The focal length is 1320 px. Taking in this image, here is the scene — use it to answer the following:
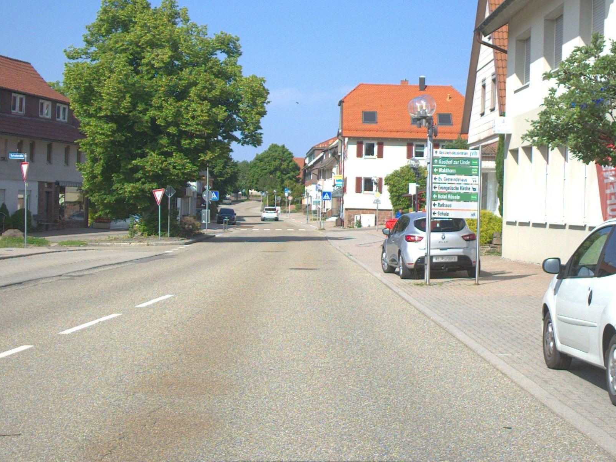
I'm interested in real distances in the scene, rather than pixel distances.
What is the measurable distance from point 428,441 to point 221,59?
5799 cm

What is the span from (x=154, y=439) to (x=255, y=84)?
2169 inches

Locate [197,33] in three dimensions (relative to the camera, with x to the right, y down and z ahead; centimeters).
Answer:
(-519, -918, 6177)

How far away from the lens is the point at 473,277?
97.7ft

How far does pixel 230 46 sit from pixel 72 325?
49158mm

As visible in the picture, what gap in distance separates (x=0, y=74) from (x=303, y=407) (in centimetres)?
6893

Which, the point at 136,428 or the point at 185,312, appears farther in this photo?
the point at 185,312

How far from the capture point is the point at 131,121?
62249mm

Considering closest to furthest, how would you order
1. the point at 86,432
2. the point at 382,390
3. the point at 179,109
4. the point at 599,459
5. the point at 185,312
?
the point at 599,459 < the point at 86,432 < the point at 382,390 < the point at 185,312 < the point at 179,109

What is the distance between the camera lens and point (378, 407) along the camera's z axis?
1049cm

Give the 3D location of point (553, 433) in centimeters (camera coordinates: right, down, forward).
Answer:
(173, 141, 927)

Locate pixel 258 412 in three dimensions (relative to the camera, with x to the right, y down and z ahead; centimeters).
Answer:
(-38, 139, 1012)

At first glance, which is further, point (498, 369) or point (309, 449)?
point (498, 369)

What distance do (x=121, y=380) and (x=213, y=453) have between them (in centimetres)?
375

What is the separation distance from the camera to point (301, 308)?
68.5ft

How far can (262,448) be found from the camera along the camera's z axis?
8.66 m

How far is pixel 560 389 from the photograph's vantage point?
37.2ft

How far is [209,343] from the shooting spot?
15.5 metres

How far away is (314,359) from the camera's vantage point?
13773mm

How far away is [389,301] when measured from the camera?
2277cm

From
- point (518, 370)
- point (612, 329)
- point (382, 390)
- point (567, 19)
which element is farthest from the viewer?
point (567, 19)

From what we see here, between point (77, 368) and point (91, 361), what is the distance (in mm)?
489

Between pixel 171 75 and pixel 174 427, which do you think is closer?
pixel 174 427
